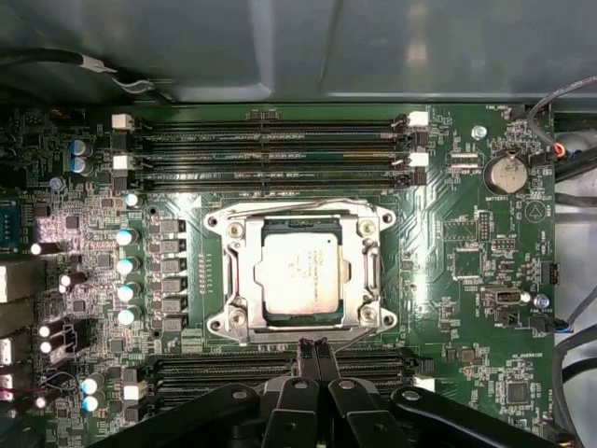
Query: depth of the cpu at x=298, y=274
(Unit: cm) Use a full sentence.
Result: Measured from the camera, the cpu at x=298, y=274 is 19.7 cm away.
Query: The green motherboard at x=457, y=234: how much farther than point x=378, y=43 (cm)? Use a full sentence.
Result: The extra depth of the green motherboard at x=457, y=234 over point x=378, y=43 is 6.7 cm.
Query: How far into the scene is point x=241, y=398, counting from the camera (cm)? Use a full sentence.
Result: The z-distance from the camera to point x=241, y=398 is 10.2 cm.
Query: Quick check: how far is the green motherboard at x=457, y=234 from the cpu at x=298, y=274 (cm)? Use a full sentence.
Result: The direct distance between the green motherboard at x=457, y=234 and the cpu at x=298, y=274 works out to 9.2 cm.
Query: How far away from the viewer does point x=449, y=189 sit (cm)? Use a full sentence.
Result: From the lens, point x=449, y=189 is about 20.7 cm away.
